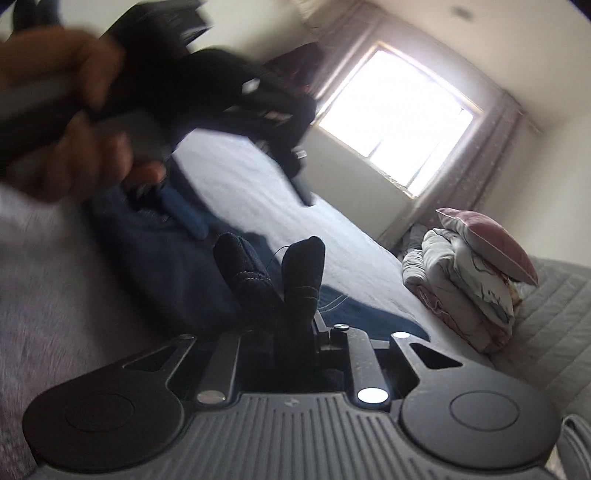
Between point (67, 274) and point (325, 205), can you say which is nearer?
point (67, 274)

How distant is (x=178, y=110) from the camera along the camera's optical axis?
137 mm

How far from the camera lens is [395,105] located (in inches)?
96.38

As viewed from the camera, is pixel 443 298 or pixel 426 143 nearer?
pixel 443 298

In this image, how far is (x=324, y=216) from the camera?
1105mm

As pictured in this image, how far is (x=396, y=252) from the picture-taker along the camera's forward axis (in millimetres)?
2415

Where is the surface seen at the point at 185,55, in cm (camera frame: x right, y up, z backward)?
(-5.8, 10.8, -11.6)

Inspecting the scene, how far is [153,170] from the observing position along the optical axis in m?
0.148

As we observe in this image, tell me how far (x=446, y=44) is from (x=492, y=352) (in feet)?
9.688

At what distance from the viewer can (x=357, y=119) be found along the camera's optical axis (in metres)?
2.581

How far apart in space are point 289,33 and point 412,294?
8.639 feet

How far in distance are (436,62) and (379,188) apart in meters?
1.602

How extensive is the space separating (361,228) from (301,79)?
5.147 feet

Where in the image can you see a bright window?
(395, 121)

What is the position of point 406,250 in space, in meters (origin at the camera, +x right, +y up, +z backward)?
(0.989, 0.000, -2.229)

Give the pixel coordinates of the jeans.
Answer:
(170, 273)

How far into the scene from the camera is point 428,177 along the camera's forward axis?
248.0 centimetres

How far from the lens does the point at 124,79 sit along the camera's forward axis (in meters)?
0.115

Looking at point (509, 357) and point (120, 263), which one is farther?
point (509, 357)
